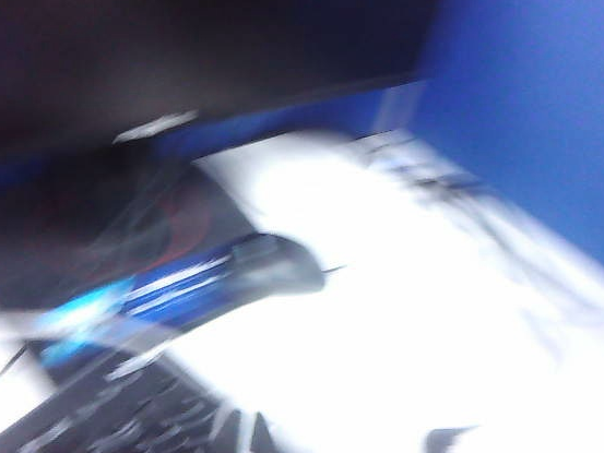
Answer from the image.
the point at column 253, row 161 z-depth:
56.7 centimetres
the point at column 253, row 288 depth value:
39.9 centimetres
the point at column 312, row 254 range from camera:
41.8 centimetres
